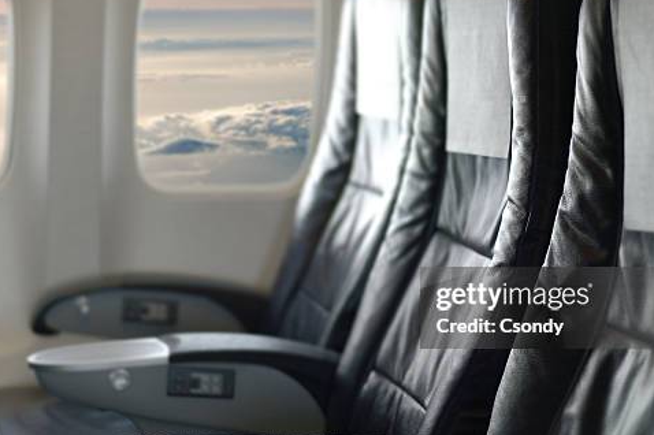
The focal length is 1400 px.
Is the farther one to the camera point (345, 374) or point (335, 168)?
point (335, 168)

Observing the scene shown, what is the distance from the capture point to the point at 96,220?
3.63m

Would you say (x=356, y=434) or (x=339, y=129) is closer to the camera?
(x=356, y=434)

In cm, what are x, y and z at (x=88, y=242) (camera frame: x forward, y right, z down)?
(363, -62, 7)

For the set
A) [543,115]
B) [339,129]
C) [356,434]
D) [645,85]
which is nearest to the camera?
[645,85]

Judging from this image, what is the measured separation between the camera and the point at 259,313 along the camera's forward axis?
370 cm

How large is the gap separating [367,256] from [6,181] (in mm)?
1081

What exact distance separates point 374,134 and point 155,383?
2.46 feet

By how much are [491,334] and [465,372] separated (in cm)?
8

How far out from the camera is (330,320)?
3094 mm

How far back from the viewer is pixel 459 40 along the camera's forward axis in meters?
2.53

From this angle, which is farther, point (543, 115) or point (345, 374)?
point (345, 374)

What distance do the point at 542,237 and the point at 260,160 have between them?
1.62m

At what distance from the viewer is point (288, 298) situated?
3439mm

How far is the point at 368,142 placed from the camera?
323 cm

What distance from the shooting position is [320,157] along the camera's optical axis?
3.41 meters

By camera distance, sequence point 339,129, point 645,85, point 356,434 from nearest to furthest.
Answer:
point 645,85 → point 356,434 → point 339,129

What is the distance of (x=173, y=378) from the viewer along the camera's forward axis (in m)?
2.98

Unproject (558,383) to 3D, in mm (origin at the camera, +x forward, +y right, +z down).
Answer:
(2033, 337, 242)

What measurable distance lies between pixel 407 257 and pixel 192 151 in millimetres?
1090

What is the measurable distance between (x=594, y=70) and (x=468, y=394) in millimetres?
624

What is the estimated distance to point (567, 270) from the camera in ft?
6.67

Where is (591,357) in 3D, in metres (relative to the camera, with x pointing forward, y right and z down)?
(1.99, 0.38, 0.20)
